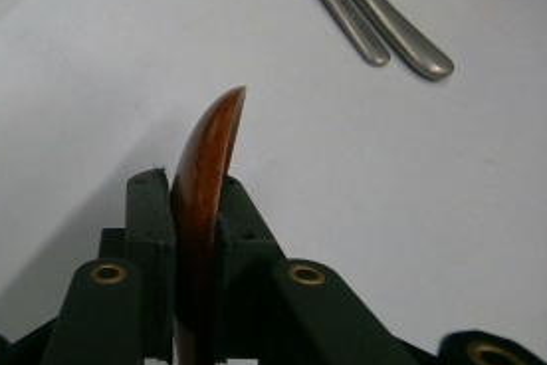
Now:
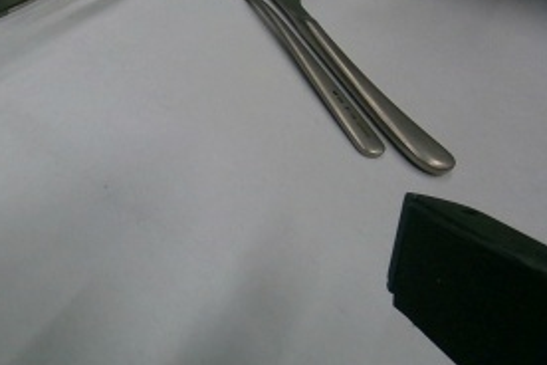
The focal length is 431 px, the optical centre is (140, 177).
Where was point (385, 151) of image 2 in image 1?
[390, 60]
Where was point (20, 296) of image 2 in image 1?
[75, 211]
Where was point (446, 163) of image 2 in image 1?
[446, 69]
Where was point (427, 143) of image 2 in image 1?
[429, 51]
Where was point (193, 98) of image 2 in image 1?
[207, 14]
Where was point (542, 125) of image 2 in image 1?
[533, 27]
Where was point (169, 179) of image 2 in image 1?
[194, 96]
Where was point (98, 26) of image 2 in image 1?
out of view
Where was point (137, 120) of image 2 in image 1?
[157, 39]
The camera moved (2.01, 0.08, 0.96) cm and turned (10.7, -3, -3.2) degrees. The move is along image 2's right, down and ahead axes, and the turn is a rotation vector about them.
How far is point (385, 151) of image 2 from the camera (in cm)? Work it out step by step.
Same point in image 1: (390, 60)
Lens distortion: small
Corrected for the turn = (390, 60) rotated by (-10.7, 3, 3.2) degrees = (417, 155)
Parallax in x = 417 - 385 = 32 px
Pixels from centre = 417 - 140 = 277 px
Depth = (focal length * move right - pixels from centre * move ahead) / parallax = (431 * 2.01 - 277 * 0.96) / 32 = (866.31 - 265.92) / 32 = 600.39 / 32 = 18.8 cm
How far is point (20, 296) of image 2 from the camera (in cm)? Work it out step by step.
Same point in image 1: (75, 211)
Lens distortion: small
Corrected for the turn = (75, 211) rotated by (-10.7, 3, 3.2) degrees = (92, 290)
Parallax in x = 92 - 20 = 72 px
Pixels from centre = 92 - 140 = -48 px
Depth = (focal length * move right - pixels from centre * move ahead) / parallax = (431 * 2.01 - (-48) * 0.96) / 72 = (866.31 - (-46.08)) / 72 = 912.39 / 72 = 12.7 cm
